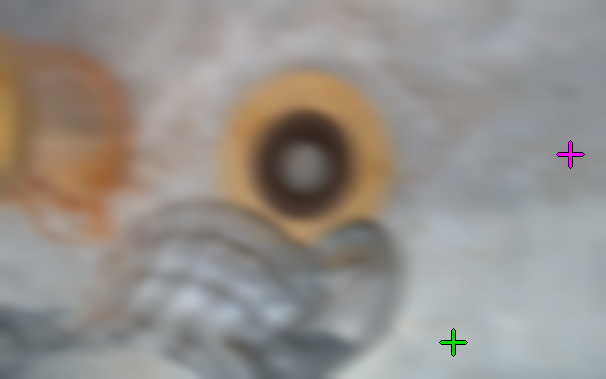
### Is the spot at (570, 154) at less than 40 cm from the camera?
yes

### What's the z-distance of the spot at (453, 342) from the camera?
23.5 cm

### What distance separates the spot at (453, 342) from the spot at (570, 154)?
12.9 cm

